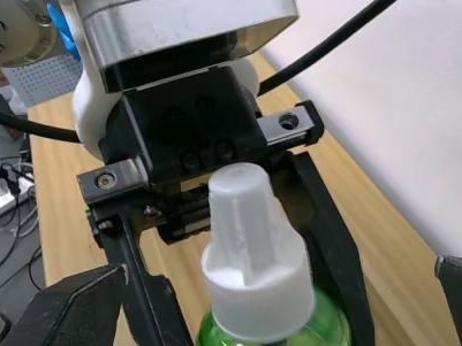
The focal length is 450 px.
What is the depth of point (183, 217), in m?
0.157
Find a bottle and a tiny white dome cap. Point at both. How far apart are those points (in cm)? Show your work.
Bottle: pixel (274, 336), depth ≈ 10.6 cm
Tiny white dome cap: pixel (254, 259), depth ≈ 9.9 cm
Offset across the image ≈ 1.9 cm
Depth offset = 10.6 - 9.9 = 0.7 cm
Distance = sqrt(offset across the image^2 + depth offset^2) = sqrt(1.9^2 + 0.7^2) = 2.0 cm
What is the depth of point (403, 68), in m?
0.336
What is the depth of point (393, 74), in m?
0.353
